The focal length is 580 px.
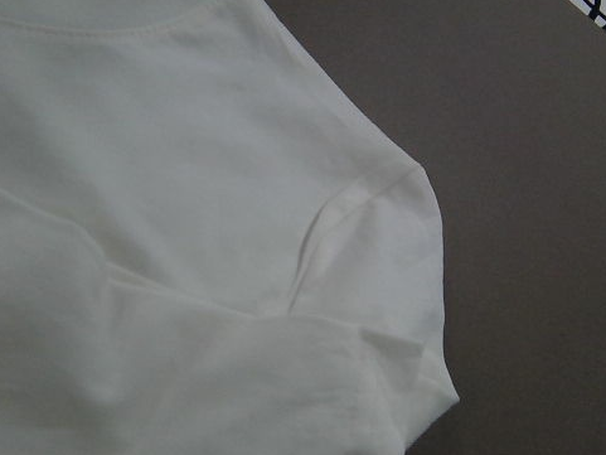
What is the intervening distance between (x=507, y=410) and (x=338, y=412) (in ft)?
0.340

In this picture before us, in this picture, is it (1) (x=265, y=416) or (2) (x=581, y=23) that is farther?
(2) (x=581, y=23)

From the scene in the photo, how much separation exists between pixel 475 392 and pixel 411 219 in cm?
8.1

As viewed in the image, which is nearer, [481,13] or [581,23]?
[481,13]

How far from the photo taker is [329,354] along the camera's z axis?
196 millimetres

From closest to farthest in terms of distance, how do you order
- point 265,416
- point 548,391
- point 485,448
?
point 265,416, point 485,448, point 548,391

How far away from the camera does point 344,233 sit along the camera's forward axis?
0.242 meters

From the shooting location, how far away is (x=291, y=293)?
0.735 feet

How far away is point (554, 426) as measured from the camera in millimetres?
259

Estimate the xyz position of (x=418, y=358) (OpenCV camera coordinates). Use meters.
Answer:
(0.041, 0.047, 0.203)

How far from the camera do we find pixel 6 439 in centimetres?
16.6

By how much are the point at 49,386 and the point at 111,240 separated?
1.99 inches

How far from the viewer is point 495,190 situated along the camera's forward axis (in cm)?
29.5

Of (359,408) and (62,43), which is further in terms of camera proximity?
(62,43)

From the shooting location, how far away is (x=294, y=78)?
259 mm

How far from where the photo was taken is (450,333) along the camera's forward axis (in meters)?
0.251

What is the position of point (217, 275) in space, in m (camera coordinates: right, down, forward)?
(-0.031, 0.017, 0.213)

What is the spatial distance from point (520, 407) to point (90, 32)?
0.772 ft

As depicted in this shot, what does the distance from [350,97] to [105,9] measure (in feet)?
0.355

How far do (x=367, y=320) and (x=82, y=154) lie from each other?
4.53 inches

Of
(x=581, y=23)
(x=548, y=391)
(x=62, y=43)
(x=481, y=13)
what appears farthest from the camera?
(x=581, y=23)

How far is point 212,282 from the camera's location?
0.211m

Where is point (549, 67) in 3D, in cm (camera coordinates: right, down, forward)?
(15.1, -9.8, 35.4)
